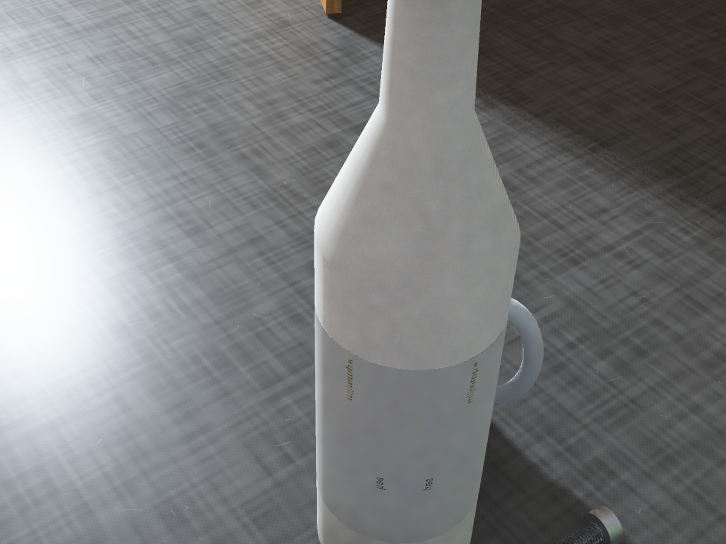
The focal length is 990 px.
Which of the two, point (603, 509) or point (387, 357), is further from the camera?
point (603, 509)
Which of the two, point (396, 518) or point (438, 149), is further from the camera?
point (396, 518)
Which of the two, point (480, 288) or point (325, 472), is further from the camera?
point (325, 472)
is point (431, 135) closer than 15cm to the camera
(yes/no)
no
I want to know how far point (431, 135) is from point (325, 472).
about 17.7cm
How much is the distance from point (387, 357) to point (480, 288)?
about 4.4cm
